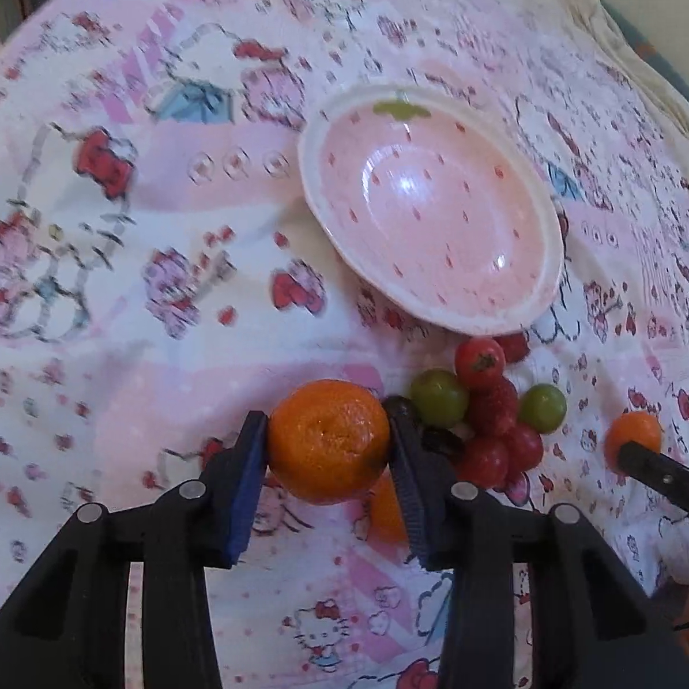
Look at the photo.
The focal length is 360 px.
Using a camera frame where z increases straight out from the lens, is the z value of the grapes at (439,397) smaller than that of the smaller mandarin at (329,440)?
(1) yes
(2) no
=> (2) no
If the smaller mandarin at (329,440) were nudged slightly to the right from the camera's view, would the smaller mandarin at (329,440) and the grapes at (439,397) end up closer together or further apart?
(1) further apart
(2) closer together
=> (2) closer together
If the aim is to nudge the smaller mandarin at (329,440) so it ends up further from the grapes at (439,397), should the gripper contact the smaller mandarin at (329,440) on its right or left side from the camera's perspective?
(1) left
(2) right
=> (2) right
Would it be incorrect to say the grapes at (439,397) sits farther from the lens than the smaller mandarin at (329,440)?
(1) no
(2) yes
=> (1) no
